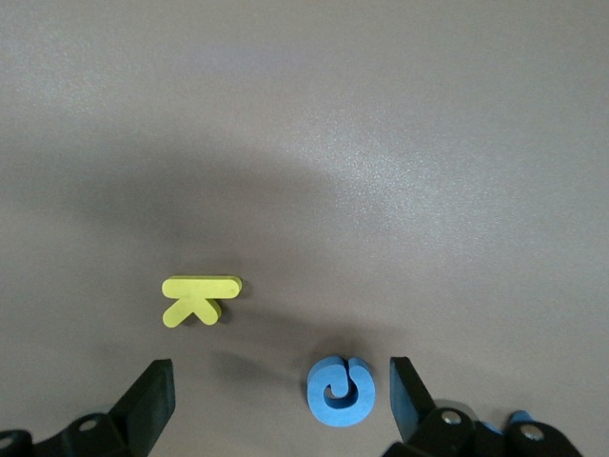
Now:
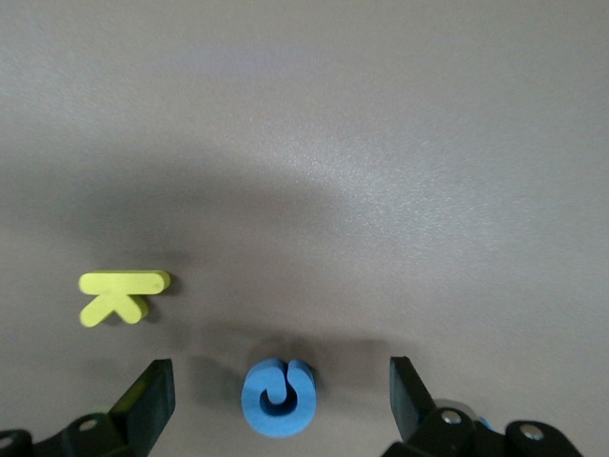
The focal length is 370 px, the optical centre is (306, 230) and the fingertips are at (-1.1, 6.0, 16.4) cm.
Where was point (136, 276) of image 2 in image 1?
[213, 282]
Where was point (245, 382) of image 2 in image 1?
[309, 377]
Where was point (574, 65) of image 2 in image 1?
out of view
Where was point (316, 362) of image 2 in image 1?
[373, 359]
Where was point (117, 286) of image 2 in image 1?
[196, 290]
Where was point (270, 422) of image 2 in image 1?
[333, 413]
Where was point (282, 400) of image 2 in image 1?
[344, 393]
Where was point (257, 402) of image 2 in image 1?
[321, 395]
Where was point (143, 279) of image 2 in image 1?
[219, 284]
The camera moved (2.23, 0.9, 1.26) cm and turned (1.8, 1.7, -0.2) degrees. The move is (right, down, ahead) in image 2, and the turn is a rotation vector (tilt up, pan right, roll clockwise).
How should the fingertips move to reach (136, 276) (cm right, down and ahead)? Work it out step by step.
Same point in image 1: (213, 282)
Lens distortion: small
With the camera's turn undone = (213, 282) rotated by (-1.8, -1.7, 0.2) degrees = (201, 294)
Shift in x = 201 − 136 = 65 px
Pixels from centre = 201 − 306 = -105 px
Depth = (focal length × move right − pixels from centre × move ahead) ÷ shift = (370 × 2.23 − (-105) × 1.26) ÷ 65 = (825.1 − (-132.3)) ÷ 65 = 957.4 ÷ 65 = 14.7 cm
Right of the camera = (x − centre x) × depth ÷ focal length = (136 − 306) × 14.7 ÷ 370 = -6.8 cm
Down from the camera = (y − centre y) × depth ÷ focal length = (276 − 230) × 14.7 ÷ 370 = 1.8 cm
From the fingertips = (right, down, depth) − fingertips = (-6.8, 1.8, 14.7) − (-1.1, 6.0, 16.4) = (-5.7, -4.2, -1.7) cm
Would closing now pinch that exact spot? no
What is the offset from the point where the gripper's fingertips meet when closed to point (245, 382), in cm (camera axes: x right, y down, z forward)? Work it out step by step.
Same point in image 1: (309, 377)
Lens distortion: small
With the camera's turn undone = (309, 377) rotated by (-1.8, -1.7, 0.2) degrees = (297, 391)
Shift in x = 297 − 245 = 52 px
Pixels from centre = 297 − 306 = -9 px
Depth = (focal length × move right − pixels from centre × move ahead) ÷ shift = (370 × 2.23 − (-9) × 1.26) ÷ 52 = (825.1 − (-11.34)) ÷ 52 = 836.44 ÷ 52 = 16.1 cm
Right of the camera = (x − centre x) × depth ÷ focal length = (245 − 306) × 16.1 ÷ 370 = -2.7 cm
Down from the camera = (y − centre y) × depth ÷ focal length = (382 − 230) × 16.1 ÷ 370 = 6.6 cm
From the fingertips = (right, down, depth) − fingertips = (-2.7, 6.6, 16.1) − (-1.1, 6.0, 16.4) = (-1.6, 0.6, -0.3) cm
Would closing now pinch that exact spot? yes
